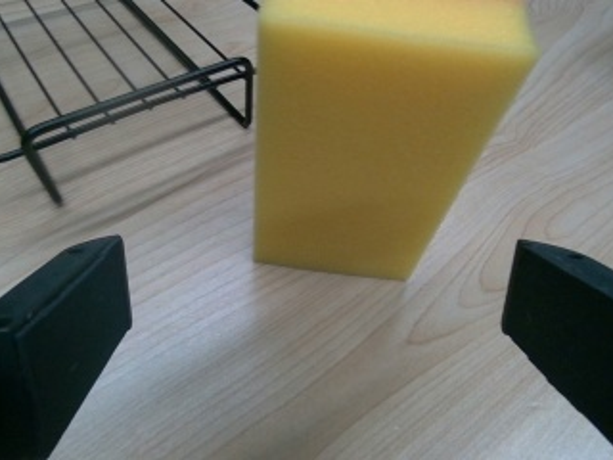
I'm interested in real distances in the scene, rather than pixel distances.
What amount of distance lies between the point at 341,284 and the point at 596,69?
0.276 m

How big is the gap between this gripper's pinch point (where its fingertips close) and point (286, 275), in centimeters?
7.1

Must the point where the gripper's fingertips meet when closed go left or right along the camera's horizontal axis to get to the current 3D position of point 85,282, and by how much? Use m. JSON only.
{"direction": "left", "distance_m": 0.041}

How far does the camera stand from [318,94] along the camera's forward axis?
4.51 inches

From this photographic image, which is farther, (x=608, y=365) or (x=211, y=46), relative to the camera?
(x=211, y=46)

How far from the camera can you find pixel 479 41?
0.104 meters

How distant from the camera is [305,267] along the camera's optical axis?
0.184 metres

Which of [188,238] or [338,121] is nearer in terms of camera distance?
[338,121]

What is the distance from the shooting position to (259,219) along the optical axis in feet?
0.525

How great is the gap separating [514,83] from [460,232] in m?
0.110

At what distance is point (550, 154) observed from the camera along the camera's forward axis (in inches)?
10.03

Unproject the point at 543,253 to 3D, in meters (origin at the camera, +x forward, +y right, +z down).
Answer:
(0.088, 0.048, 0.005)

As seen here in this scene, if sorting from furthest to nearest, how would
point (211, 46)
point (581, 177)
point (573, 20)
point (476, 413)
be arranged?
1. point (573, 20)
2. point (211, 46)
3. point (581, 177)
4. point (476, 413)

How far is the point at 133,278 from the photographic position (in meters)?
0.172

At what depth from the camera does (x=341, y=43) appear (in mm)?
103

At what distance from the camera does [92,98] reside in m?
0.236

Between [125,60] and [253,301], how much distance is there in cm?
19.1

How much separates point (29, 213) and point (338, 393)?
0.524ft

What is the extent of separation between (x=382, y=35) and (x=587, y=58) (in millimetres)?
306

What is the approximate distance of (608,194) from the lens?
240 millimetres

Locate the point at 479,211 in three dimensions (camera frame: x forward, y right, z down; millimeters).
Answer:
(220, 88, -9)

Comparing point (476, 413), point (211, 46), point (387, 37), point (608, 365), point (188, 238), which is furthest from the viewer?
point (211, 46)

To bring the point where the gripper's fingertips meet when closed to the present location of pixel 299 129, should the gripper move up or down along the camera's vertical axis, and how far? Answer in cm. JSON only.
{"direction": "up", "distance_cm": 3.8}

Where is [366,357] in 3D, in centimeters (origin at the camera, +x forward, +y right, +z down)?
(16.7, 2.3, 5.0)

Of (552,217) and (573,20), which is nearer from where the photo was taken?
(552,217)

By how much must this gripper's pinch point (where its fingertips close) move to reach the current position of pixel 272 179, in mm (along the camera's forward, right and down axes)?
(27, -12, -25)
